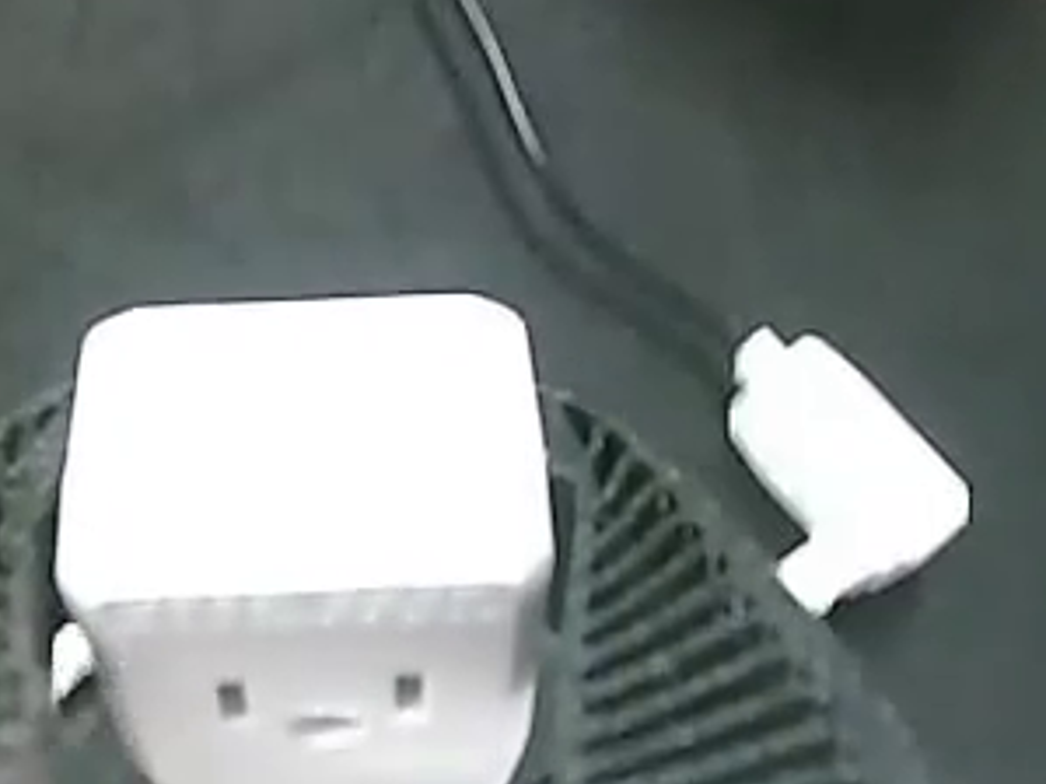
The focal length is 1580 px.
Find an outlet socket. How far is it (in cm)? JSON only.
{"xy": [313, 572], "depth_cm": 10.7}
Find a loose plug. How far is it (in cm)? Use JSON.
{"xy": [851, 474], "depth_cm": 35.1}
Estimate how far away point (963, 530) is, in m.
0.374
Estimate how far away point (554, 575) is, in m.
0.114
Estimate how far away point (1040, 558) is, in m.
0.374
